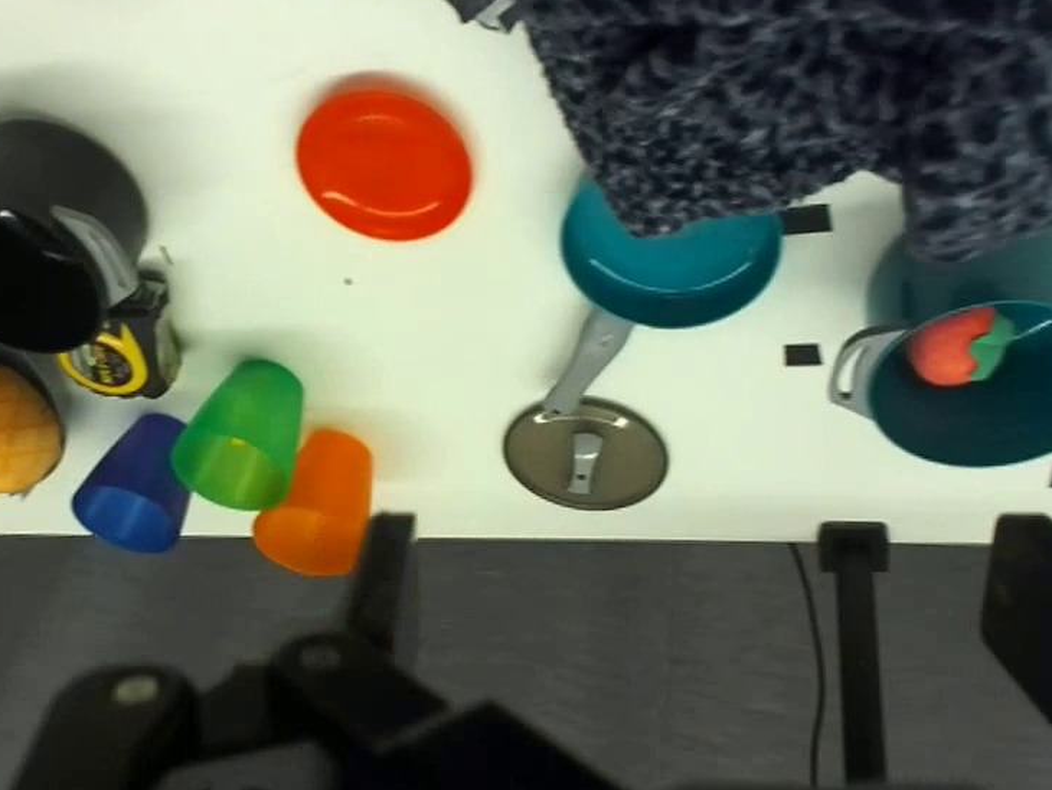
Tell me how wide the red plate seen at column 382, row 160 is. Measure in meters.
0.094 m
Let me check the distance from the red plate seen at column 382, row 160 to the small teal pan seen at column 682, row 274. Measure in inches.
6.9 in
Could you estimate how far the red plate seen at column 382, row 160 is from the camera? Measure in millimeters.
565 mm
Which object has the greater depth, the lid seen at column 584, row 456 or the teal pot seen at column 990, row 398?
the lid
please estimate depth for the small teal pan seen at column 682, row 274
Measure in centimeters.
58.3 cm
